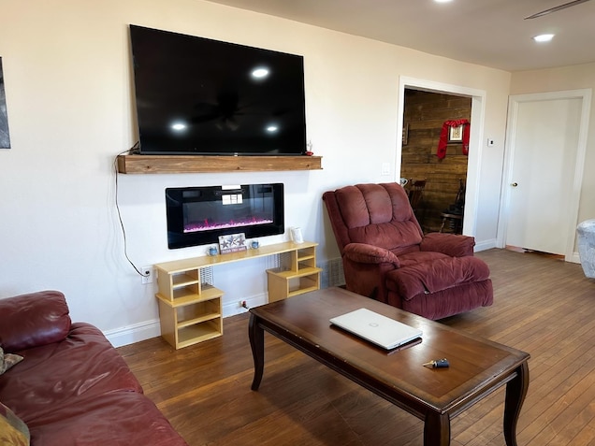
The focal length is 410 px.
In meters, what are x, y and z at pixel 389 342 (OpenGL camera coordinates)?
(0.40, -0.52, -1.77)

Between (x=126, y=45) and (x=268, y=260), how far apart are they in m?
1.94

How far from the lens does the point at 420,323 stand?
6.70 ft

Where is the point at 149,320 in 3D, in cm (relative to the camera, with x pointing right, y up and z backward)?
(-108, -71, -294)

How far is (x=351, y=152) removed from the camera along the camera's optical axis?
3995mm

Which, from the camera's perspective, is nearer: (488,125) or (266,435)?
(266,435)

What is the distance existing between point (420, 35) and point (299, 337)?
316cm

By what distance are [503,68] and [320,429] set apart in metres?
5.11

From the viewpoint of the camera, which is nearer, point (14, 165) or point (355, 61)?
point (14, 165)

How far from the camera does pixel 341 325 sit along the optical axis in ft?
6.40

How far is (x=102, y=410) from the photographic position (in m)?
1.41

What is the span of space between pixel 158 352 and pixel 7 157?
1505 mm

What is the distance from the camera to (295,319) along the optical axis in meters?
2.09

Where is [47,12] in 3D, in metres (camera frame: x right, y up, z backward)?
(-1.46, 1.23, -2.36)

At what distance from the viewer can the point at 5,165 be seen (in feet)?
7.64

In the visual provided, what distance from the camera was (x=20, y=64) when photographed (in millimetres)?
2313

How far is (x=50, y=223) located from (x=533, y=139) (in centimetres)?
565

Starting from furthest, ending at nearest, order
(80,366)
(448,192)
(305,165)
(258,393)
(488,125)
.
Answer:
(448,192)
(488,125)
(305,165)
(258,393)
(80,366)

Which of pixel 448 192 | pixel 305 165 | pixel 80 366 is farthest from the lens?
pixel 448 192

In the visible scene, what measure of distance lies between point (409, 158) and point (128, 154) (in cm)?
518

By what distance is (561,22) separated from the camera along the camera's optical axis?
3.36 meters

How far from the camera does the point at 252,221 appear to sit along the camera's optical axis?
340cm
